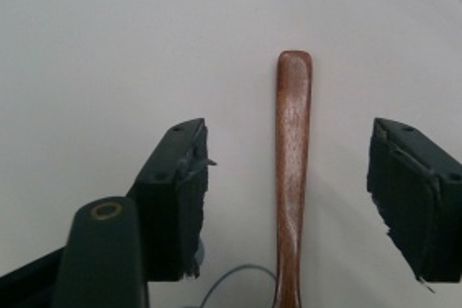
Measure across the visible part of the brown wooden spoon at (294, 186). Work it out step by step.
Actual size ~ 1.3 cm
Opposite edges: (276, 186), (305, 187)
Size in pixels = sqrt((305 - 276)**2 + (187 - 186)**2) = 29 px
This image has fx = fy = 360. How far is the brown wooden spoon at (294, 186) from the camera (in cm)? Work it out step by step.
Depth = focal length * actual size / size in pixels = 360 * 1.3 / 29 = 16.1 cm
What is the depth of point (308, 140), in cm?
16.0
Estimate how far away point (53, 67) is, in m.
0.19
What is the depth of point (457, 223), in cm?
7.1
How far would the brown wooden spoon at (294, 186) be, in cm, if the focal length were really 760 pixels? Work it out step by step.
Depth = focal length * actual size / size in pixels = 760 * 1.3 / 29 = 34.1 cm
